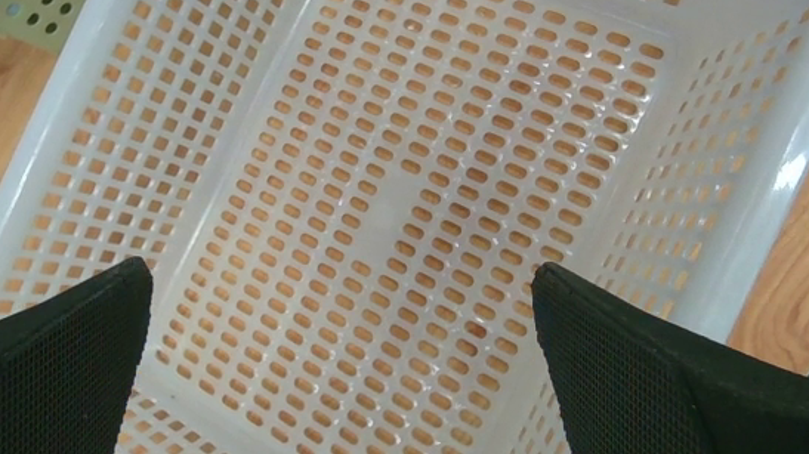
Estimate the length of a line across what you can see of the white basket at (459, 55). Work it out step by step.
True size ≈ 29.0 cm
Opposite edges: (3, 184), (797, 184)
Apparent size = 797 − 3 = 794 px
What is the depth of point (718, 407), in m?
0.075
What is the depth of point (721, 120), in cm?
22.9
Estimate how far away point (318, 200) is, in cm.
33.9
